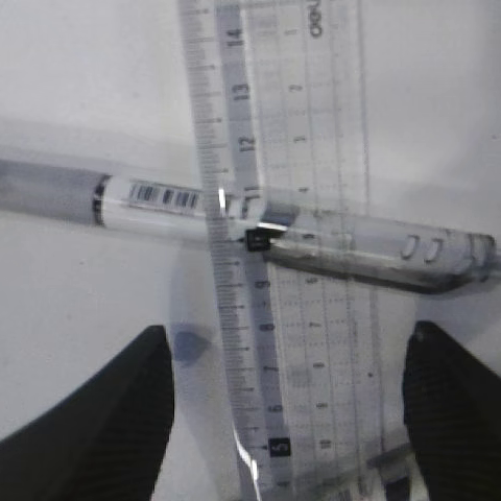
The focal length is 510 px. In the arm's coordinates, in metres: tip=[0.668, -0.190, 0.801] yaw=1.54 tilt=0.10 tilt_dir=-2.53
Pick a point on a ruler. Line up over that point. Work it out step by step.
Ruler: at (275, 65)
Spot straight below the gripper: (285, 333)
Offset right in the picture ≈ -0.003 m
Offset up in the picture ≈ 0.061 m
Picture right, in the arm's axes = (cos(yaw), sin(yaw)) = (cos(1.54), sin(1.54)) = (0.031, 1.000)
Picture up, in the arm's axes = (-sin(yaw), cos(yaw)) = (-1.000, 0.031)
Move = offset right × picture right + offset up × picture up = -0.003 × (0.031, 1.000) + 0.061 × (-1.000, 0.031) = (-0.061, -0.001) m
Target = tip + move = (0.668, -0.190) + (-0.061, -0.001) = (0.607, -0.191) m
Distance to move = √((-0.061)² + (-0.001)²) = 0.061 m
Lined up already (within 0.02 m)? 0.061 ≥ 0.02, so no
